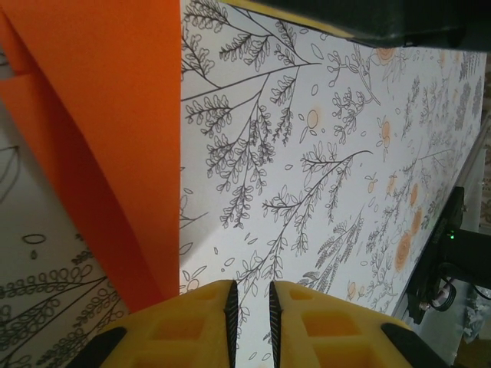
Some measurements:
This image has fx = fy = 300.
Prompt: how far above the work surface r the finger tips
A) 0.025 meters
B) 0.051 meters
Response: A

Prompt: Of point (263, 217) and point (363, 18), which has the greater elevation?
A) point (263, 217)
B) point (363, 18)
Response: B

